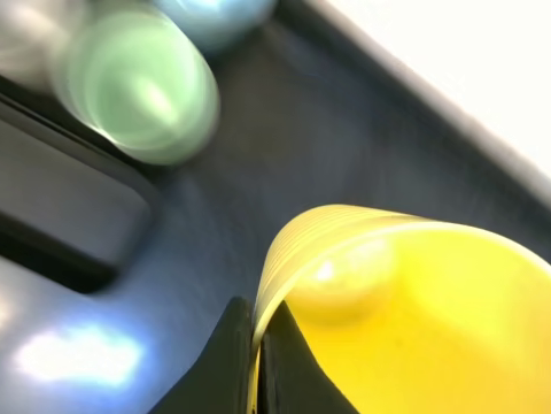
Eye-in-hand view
Input: For this photo, is the dark tray-like slab at column 4, row 197 or the yellow cup at column 428, row 311 closer to the camera? Reply in plain English.
Output: Comparing the dark tray-like slab at column 4, row 197 and the yellow cup at column 428, row 311, the smaller distance from the camera belongs to the yellow cup.
Input: What's the z-distance of the spot at column 484, row 135 from the camera, in centimeters? Reply in plain English.
Output: The z-distance from the camera to the spot at column 484, row 135 is 36.5 cm.
Input: What's the camera depth reading for the spot at column 447, row 217, in centimeters? Reply in plain English.
Output: The spot at column 447, row 217 appears at a camera distance of 35.3 cm.
